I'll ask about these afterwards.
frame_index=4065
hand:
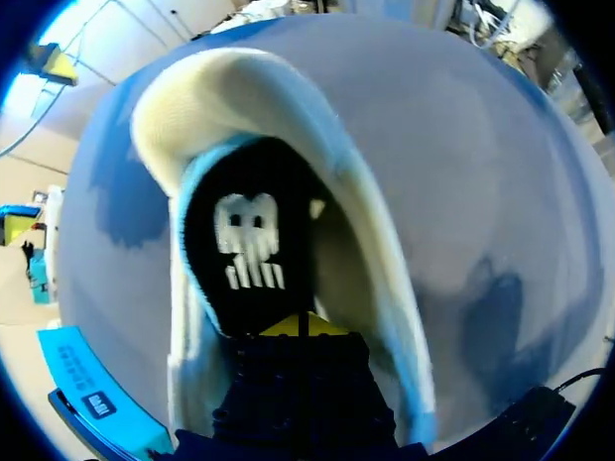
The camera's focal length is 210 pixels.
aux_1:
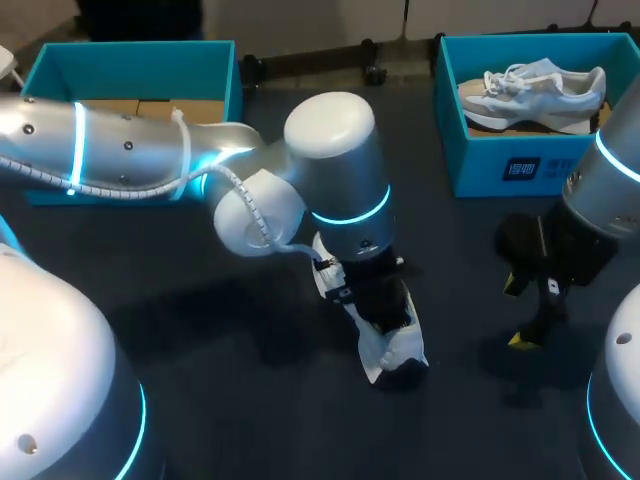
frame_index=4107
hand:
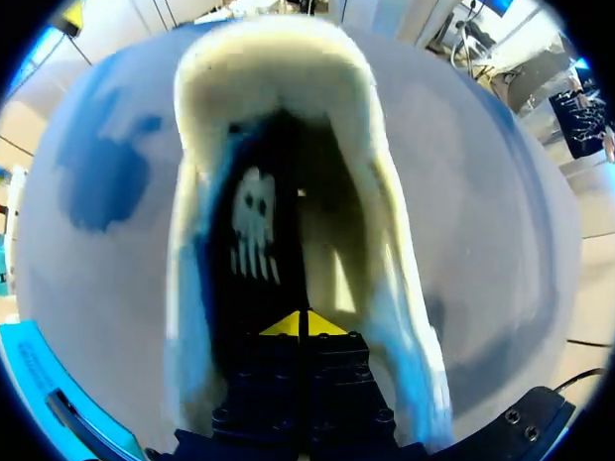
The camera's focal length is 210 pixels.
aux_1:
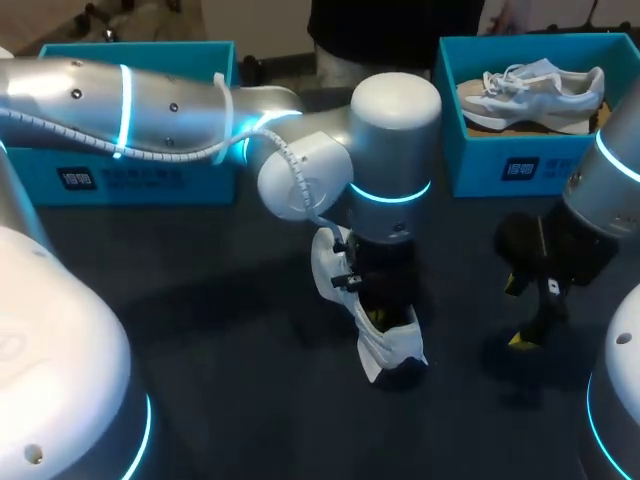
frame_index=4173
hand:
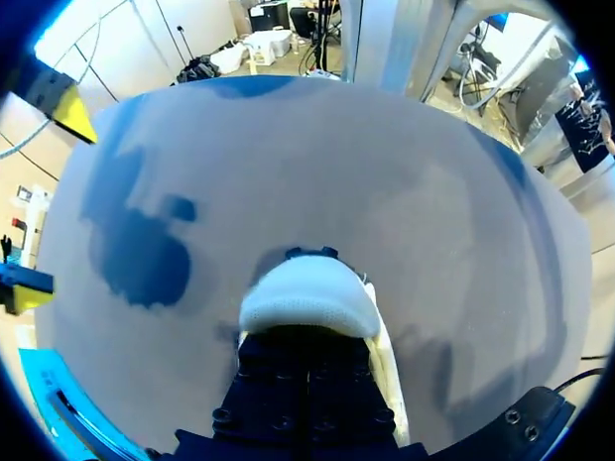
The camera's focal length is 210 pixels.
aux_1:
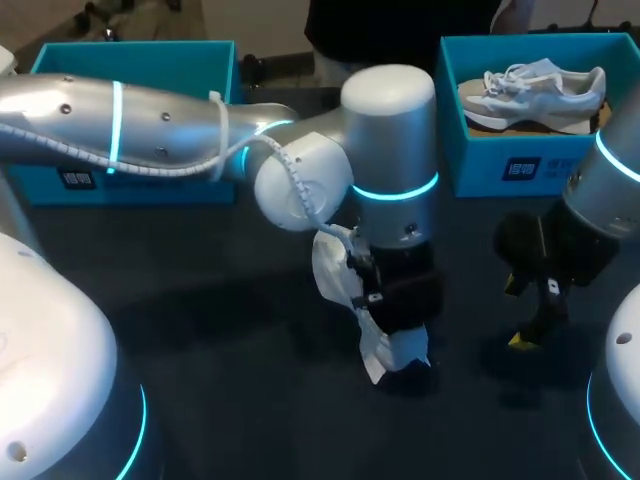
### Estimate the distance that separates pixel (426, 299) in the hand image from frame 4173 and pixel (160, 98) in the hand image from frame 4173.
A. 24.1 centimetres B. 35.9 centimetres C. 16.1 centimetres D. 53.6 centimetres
D

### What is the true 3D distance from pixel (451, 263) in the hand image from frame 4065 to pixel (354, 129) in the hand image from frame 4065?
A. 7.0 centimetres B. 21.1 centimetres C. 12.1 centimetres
C

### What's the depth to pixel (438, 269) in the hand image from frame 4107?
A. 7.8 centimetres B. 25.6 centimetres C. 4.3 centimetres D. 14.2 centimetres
D

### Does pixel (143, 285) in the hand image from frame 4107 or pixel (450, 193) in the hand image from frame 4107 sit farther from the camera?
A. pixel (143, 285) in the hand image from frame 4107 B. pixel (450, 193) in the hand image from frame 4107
B

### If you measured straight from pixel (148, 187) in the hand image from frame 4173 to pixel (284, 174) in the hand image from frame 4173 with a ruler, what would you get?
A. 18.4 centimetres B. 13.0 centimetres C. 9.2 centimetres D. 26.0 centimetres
A

